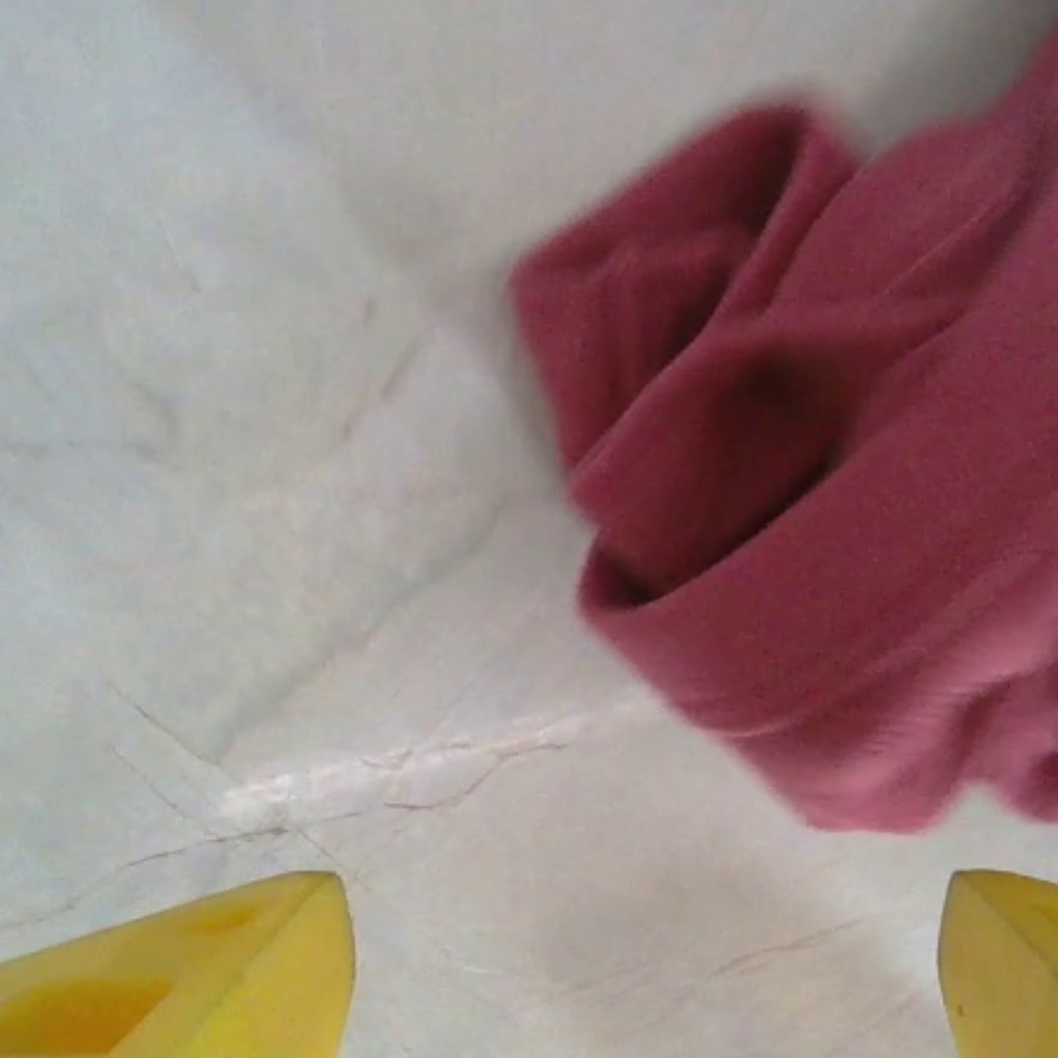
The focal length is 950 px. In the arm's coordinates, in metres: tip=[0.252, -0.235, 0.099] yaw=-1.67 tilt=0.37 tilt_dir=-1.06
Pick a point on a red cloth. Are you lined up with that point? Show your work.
Red cloth: pixel (992, 449)
Where the gripper would land: (508, 666)
Gap right in the picture ≈ 0.039 m
Gap up in the picture ≈ 0.045 m
Picture right, in the arm's axes = (cos(yaw), sin(yaw)) = (cos(-1.67), sin(-1.67)) = (-0.099, -0.995)
Picture up, in the arm's axes = (-sin(yaw), cos(yaw)) = (0.995, -0.099)
Move = gap right × picture right + gap up × picture up = 0.039 × (-0.099, -0.995) + 0.045 × (0.995, -0.099) = (0.041, -0.043) m
New position = tip + move = (0.252, -0.235) + (0.041, -0.043) = (0.293, -0.278) m
Distance to move = √(0.041² + (-0.043)²) = 0.059 m
Lined up (within 0.02 m)? 0.059 ≥ 0.02, so no
